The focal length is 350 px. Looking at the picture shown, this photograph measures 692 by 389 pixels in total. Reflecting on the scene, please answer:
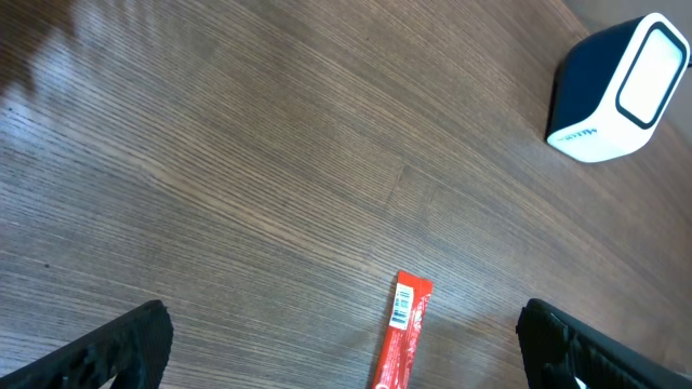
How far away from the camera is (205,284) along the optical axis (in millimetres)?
216

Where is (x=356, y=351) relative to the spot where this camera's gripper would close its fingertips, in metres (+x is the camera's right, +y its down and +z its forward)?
(0.008, 0.082, 0.164)

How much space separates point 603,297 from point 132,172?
0.494 meters

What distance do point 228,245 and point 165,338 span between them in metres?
0.133

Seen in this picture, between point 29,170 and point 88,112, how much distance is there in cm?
4.1

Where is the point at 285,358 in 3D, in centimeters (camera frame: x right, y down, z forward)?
(-4.1, 11.0, 23.6)

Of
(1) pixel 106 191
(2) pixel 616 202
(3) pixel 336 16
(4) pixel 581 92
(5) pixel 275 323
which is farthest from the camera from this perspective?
(2) pixel 616 202

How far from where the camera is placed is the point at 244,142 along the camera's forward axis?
23.1cm

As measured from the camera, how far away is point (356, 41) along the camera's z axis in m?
0.275

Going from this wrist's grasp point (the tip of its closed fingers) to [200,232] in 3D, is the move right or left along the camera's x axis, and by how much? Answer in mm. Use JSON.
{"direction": "left", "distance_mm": 89}

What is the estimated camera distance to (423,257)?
29.2 cm

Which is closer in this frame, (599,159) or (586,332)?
(586,332)

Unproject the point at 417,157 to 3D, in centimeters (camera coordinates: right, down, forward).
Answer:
(6.0, -3.2, 29.6)

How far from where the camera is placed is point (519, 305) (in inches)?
13.48

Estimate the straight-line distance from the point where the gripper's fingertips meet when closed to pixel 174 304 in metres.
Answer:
0.154

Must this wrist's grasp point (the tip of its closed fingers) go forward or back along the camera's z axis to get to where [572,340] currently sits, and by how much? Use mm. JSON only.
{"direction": "back", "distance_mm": 22}

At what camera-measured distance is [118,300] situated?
0.639 ft

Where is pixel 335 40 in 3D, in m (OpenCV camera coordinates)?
(-0.009, -0.118, 0.267)

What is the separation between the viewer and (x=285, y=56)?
0.813 ft

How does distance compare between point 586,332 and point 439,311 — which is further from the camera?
point 439,311

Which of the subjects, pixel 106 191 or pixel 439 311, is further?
pixel 439 311

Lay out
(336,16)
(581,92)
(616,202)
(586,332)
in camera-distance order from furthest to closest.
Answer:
(616,202) > (581,92) > (336,16) > (586,332)

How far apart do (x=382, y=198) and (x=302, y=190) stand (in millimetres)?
67

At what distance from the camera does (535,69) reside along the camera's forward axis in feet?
1.230

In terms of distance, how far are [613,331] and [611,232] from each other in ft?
0.384

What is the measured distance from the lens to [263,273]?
0.232 m

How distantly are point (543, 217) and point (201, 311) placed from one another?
0.336 metres
